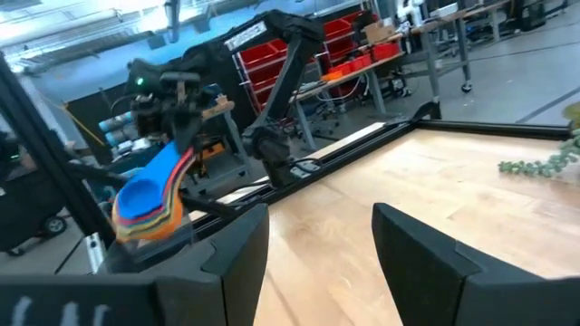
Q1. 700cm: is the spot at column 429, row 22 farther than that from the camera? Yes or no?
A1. no

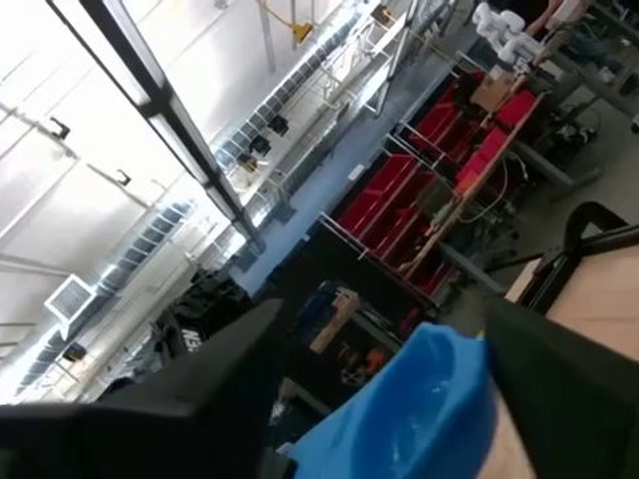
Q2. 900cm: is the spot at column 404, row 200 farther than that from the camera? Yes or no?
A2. no

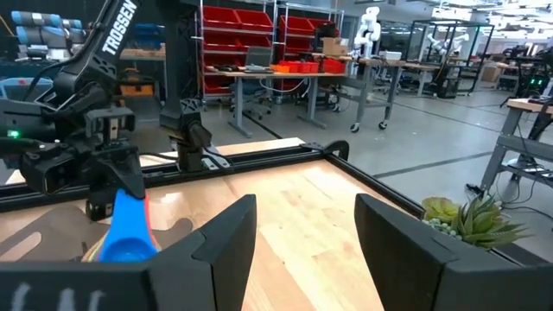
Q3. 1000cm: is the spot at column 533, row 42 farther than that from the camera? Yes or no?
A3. no

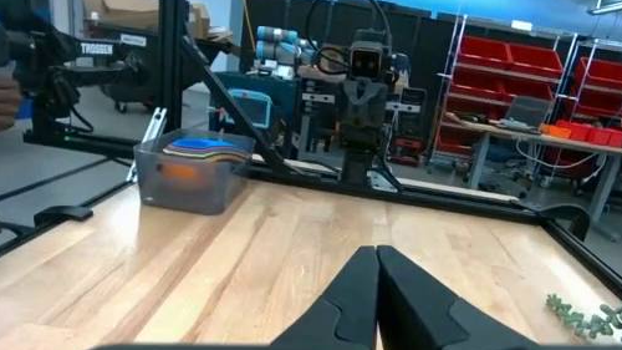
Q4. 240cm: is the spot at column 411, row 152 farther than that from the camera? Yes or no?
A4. yes

